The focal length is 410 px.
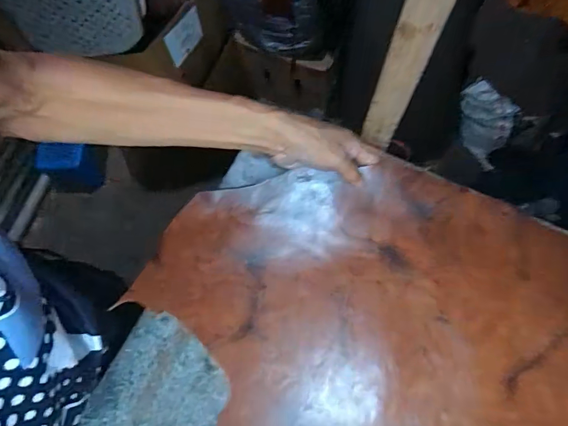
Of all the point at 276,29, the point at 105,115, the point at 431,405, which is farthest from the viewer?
the point at 276,29

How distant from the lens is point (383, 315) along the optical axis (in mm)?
461

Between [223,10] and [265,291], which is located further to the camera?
[223,10]

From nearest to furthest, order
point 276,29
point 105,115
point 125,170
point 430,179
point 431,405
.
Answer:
point 105,115
point 431,405
point 430,179
point 276,29
point 125,170

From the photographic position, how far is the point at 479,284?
46.7 centimetres

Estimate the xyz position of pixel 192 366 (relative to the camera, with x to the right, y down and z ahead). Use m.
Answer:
(-0.100, 0.167, 0.445)

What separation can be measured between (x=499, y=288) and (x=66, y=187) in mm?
1483

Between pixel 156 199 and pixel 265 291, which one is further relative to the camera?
pixel 156 199

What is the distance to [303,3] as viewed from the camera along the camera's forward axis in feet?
3.807

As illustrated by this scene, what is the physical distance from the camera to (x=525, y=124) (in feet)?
4.230

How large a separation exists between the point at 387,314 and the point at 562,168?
1.173 metres

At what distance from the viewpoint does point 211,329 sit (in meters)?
0.456

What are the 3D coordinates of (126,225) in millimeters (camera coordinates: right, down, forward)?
(-587, 46, 1517)

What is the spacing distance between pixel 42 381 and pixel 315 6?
1148 mm

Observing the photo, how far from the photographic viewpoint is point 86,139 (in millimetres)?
375

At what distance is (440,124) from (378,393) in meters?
1.224

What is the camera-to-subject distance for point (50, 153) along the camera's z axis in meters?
1.353

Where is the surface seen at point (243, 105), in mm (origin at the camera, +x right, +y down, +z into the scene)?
(-39, -104, 394)

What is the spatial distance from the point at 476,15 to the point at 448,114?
367 mm

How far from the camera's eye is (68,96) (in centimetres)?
34.3

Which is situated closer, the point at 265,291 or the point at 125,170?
the point at 265,291

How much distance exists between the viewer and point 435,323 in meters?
0.456

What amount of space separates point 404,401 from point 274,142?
306 millimetres
